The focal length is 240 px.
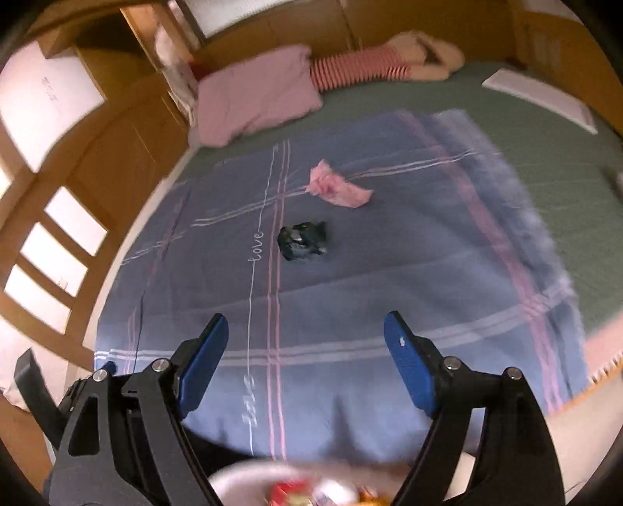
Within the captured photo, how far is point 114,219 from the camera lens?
583 millimetres

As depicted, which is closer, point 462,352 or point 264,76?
point 462,352

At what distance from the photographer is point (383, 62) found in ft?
2.315

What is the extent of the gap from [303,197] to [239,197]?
0.559 feet

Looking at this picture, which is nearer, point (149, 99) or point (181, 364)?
point (181, 364)

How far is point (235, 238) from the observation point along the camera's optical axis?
437 mm

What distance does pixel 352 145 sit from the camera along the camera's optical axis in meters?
0.496

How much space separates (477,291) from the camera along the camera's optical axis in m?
0.230

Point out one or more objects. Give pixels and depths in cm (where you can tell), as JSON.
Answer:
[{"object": "dark crumpled wrapper", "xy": [303, 240], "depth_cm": 31.9}, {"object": "crumpled pink paper", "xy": [338, 188], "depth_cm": 36.8}, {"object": "green mat", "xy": [565, 175]}, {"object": "pink pillow", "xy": [255, 93], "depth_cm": 74.1}, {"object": "blue plaid blanket", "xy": [389, 273], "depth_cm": 29.0}, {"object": "striped doll", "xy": [389, 60], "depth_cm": 69.4}]

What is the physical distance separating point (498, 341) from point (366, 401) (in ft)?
0.529

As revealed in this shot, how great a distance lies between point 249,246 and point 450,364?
38.0 centimetres

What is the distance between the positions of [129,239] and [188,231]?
0.332 meters

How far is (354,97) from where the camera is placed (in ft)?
2.320

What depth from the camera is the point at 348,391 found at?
22.3 cm

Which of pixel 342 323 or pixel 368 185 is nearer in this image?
pixel 342 323

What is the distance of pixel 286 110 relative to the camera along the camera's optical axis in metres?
0.722

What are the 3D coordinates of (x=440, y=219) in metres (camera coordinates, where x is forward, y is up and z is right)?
(0.307, 0.048, 0.190)

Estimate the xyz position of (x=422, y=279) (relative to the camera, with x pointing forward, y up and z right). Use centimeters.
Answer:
(26.8, -3.2, 13.9)
